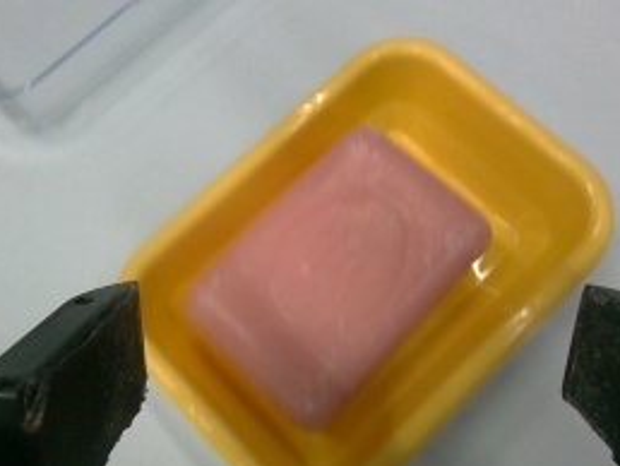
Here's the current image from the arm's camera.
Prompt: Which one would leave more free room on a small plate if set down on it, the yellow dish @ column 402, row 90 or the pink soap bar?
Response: The pink soap bar.

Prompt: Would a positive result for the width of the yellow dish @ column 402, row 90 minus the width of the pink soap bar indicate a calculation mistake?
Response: No.

